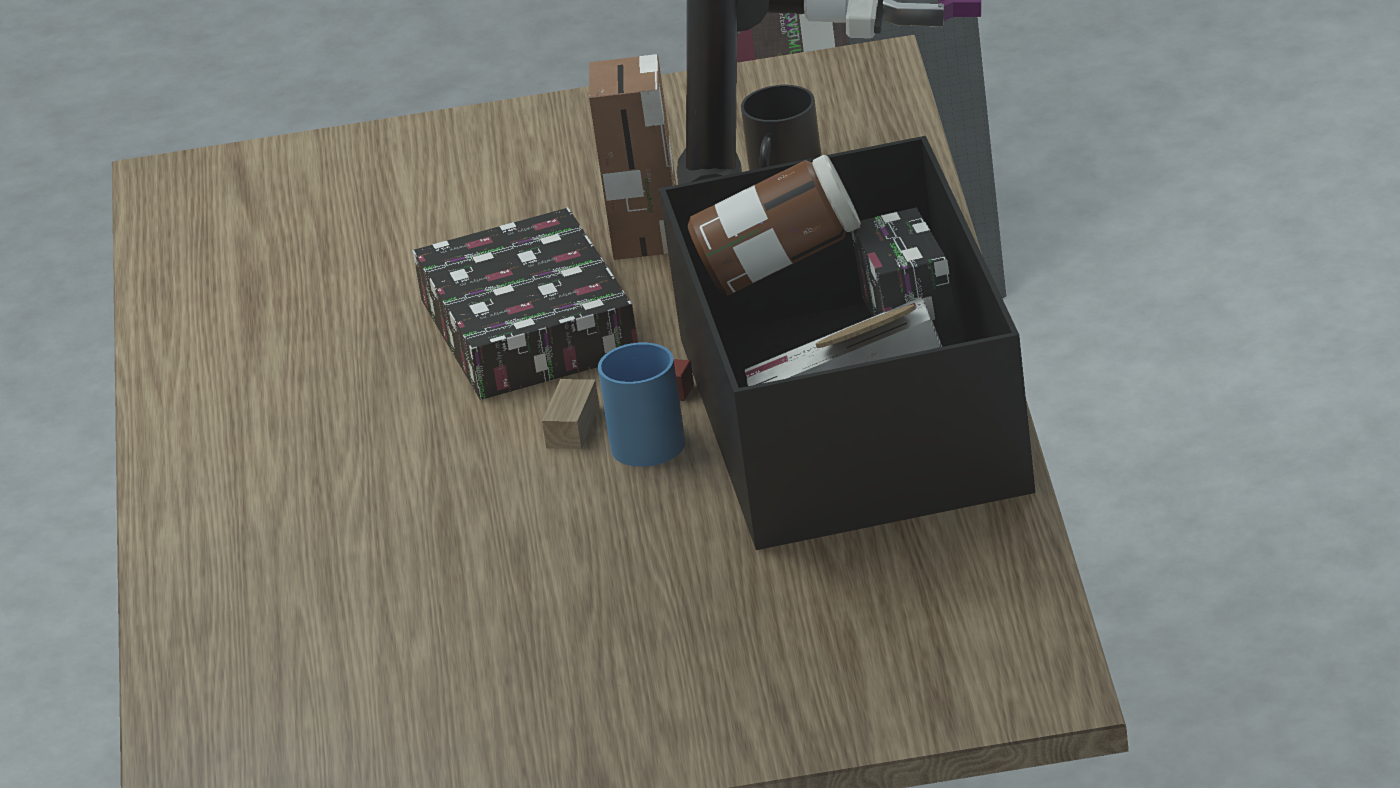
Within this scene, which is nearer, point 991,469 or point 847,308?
point 991,469

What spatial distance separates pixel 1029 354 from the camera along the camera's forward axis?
6287 millimetres

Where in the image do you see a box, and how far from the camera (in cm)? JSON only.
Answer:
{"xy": [904, 268], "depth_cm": 462.7}

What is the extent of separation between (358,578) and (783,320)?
0.538 m

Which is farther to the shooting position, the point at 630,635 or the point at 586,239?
the point at 586,239

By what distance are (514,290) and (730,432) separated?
39.3cm

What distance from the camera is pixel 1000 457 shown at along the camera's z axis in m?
4.551

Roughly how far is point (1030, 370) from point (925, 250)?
1.619 meters

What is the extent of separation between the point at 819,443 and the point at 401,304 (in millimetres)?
644

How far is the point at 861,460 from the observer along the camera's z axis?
4.526m

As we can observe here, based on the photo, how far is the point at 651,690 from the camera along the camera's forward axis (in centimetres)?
439.2

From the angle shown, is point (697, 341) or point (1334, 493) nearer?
point (697, 341)

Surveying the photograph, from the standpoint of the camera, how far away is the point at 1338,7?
694.1 cm

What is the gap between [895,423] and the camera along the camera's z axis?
14.803ft

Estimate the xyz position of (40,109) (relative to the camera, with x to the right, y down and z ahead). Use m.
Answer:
(-0.933, -0.402, 7.146)

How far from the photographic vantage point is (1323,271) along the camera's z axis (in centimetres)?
636.8

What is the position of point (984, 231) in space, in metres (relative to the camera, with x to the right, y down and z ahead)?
(0.357, -0.204, 6.348)

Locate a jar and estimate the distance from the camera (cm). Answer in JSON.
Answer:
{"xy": [773, 224], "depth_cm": 467.4}

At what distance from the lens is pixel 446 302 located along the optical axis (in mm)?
4870
